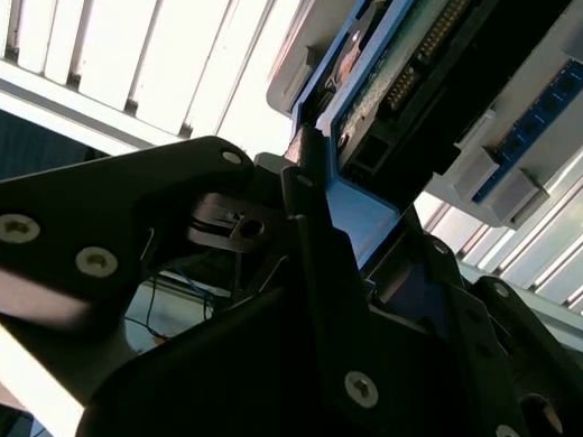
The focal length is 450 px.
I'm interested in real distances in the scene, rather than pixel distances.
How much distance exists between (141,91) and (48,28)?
0.214ft

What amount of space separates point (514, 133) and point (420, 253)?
0.21m

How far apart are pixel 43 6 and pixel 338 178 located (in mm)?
252

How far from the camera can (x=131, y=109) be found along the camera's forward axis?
1.020 ft

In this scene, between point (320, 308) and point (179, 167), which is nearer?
point (320, 308)

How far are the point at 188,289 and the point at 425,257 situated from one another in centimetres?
126.8

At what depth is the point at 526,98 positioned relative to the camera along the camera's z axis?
10.95 inches

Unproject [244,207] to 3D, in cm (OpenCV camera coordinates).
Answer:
(-1.1, -0.3, 11.1)

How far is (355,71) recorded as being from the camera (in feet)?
0.52

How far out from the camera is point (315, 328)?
0.241ft

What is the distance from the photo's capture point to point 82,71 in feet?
0.98

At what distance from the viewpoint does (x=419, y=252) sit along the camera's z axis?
0.404 feet

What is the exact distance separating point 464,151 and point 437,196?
41 mm

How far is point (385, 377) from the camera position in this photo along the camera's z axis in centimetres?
7.1

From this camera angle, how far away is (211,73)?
292 millimetres

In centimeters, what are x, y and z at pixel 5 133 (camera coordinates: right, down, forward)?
(-77.3, -22.9, 122.4)

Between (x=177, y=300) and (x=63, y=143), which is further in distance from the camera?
(x=177, y=300)

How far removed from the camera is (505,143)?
28.9cm

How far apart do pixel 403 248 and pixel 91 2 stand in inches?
9.92

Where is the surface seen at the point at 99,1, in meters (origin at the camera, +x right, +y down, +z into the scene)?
(-0.117, -0.133, 0.271)

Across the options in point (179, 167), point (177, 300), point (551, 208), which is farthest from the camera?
point (177, 300)

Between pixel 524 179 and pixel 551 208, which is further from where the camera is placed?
pixel 551 208

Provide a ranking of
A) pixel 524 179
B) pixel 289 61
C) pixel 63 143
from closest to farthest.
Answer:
pixel 289 61
pixel 524 179
pixel 63 143
